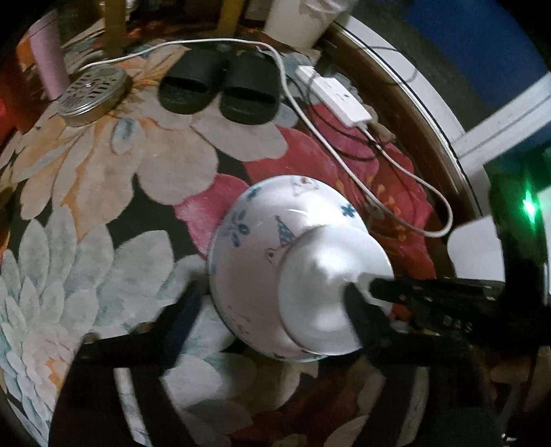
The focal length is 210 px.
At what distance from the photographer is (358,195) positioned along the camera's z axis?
0.324 meters

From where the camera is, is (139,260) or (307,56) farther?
(307,56)

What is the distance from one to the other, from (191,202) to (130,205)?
7.8cm

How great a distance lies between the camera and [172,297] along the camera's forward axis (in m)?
0.197

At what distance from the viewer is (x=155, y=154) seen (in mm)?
234

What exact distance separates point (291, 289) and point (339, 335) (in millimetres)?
61

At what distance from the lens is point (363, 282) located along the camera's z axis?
0.171m

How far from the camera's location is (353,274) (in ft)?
0.568

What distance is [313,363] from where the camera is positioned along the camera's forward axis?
216 mm

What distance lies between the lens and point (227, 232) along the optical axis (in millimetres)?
183

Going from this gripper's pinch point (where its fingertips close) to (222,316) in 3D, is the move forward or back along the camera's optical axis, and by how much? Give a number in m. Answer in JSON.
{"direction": "forward", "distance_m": 0.022}

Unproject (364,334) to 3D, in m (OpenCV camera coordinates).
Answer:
(0.039, 0.045, 0.078)

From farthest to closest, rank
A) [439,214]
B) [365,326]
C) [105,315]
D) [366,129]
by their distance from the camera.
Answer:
[439,214], [366,129], [105,315], [365,326]

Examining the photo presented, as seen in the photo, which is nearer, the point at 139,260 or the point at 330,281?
the point at 330,281

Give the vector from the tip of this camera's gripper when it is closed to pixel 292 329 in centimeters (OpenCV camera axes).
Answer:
(1.3, 3.8, 1.2)

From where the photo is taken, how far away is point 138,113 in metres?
0.239

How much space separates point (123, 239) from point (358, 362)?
0.340 m

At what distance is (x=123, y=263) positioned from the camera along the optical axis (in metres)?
0.188

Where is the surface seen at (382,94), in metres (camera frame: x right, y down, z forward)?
(0.285, -0.357, 0.426)

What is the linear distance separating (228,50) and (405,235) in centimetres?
50.7

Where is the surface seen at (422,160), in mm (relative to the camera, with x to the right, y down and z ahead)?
(365, -170, 414)

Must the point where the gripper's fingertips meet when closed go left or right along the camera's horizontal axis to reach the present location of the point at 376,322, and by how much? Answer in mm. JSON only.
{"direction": "right", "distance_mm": 43}

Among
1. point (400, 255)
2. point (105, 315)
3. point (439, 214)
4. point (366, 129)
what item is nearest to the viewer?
point (105, 315)

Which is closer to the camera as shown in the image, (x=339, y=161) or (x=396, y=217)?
(x=396, y=217)

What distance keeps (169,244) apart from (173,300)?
60 millimetres

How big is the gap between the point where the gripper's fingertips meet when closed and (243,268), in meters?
0.070
